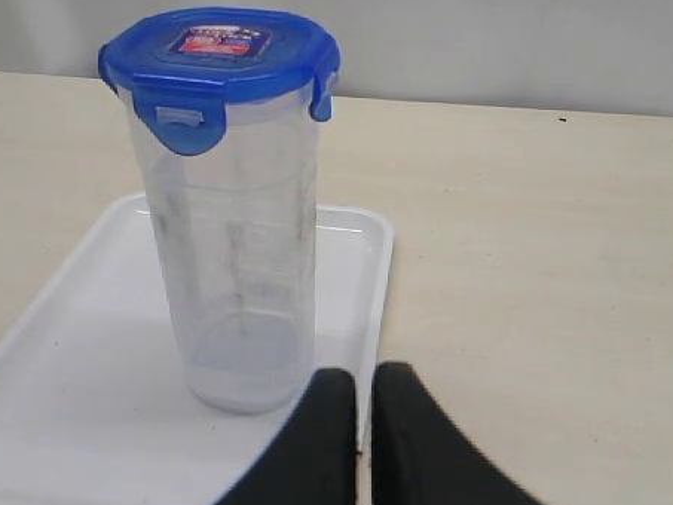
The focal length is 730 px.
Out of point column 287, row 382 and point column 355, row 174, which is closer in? point column 287, row 382
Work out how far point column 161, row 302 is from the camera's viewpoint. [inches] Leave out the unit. 17.3
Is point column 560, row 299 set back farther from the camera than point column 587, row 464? yes
